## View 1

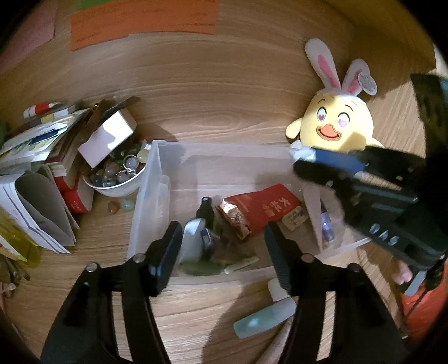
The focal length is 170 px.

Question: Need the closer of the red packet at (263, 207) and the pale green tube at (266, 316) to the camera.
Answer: pale green tube

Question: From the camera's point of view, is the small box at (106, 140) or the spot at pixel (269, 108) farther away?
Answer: spot at pixel (269, 108)

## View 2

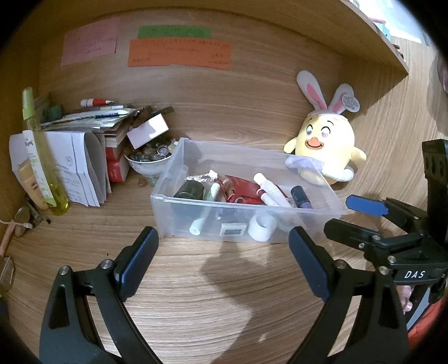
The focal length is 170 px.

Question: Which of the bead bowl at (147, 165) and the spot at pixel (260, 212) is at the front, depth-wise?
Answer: spot at pixel (260, 212)

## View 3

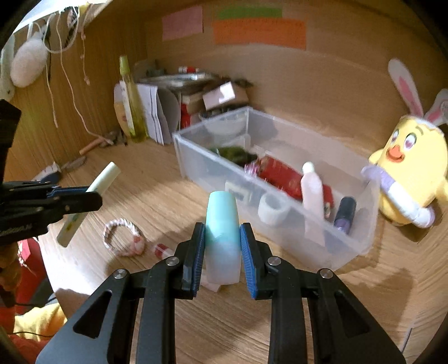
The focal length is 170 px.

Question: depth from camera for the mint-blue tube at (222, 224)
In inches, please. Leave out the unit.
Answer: 4.6

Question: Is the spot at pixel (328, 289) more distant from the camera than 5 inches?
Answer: No

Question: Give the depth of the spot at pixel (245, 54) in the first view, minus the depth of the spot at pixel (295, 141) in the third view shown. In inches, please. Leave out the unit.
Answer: -1.9

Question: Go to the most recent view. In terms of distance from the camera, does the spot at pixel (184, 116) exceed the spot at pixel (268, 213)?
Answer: Yes

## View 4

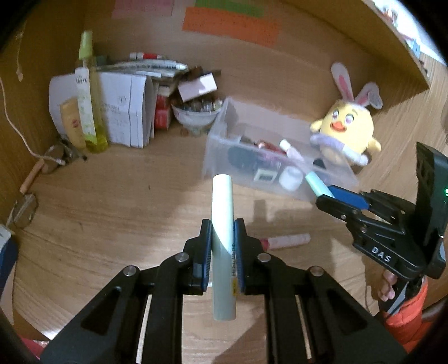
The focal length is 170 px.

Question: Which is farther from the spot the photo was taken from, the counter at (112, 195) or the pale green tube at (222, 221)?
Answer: counter

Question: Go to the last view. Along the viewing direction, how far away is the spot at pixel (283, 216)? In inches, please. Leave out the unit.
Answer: 9.7

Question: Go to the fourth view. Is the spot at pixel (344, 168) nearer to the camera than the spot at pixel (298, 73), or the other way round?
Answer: spot at pixel (344, 168)

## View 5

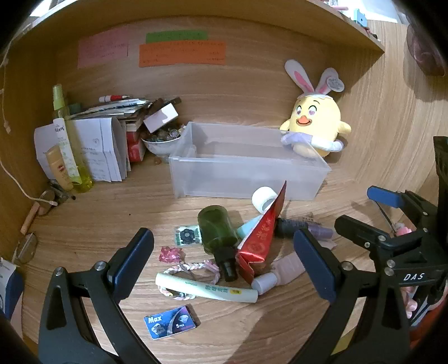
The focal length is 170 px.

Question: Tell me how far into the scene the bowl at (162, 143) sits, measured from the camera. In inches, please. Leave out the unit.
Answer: 13.0

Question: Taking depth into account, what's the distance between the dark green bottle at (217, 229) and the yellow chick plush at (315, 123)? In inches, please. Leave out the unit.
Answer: 13.3

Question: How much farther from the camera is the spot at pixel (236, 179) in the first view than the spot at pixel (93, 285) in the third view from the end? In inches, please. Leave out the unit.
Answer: 5.1

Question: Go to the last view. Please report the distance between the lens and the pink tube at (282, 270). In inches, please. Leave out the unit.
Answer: 6.9

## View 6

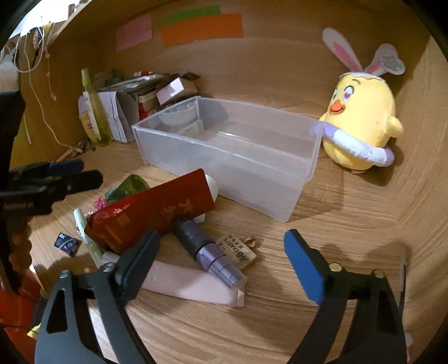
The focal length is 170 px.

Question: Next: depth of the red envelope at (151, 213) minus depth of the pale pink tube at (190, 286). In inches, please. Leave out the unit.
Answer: 0.9

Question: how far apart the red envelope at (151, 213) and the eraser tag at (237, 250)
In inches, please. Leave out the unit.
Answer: 3.5

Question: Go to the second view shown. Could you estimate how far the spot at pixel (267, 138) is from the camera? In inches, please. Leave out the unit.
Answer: 16.6

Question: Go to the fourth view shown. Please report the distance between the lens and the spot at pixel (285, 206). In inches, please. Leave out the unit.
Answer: 10.2

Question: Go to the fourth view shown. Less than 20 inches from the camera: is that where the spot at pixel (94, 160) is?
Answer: Yes

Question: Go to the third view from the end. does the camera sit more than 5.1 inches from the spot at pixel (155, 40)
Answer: Yes

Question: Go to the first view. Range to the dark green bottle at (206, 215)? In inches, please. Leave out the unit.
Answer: 7.3

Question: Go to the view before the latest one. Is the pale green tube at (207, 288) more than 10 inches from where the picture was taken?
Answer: No

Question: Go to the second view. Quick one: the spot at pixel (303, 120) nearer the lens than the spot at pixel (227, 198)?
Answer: No

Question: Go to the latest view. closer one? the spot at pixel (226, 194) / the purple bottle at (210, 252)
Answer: purple bottle at (210, 252)

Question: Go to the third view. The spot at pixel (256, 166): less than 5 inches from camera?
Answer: No

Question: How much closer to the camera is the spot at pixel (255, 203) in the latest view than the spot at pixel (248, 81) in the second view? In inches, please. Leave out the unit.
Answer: 5.1

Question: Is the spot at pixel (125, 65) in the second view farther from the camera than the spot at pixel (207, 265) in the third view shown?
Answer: Yes

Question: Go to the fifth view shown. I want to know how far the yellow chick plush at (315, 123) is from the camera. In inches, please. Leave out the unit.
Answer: 13.9

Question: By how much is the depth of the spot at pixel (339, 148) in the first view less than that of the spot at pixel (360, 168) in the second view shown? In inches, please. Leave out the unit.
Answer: 3.4

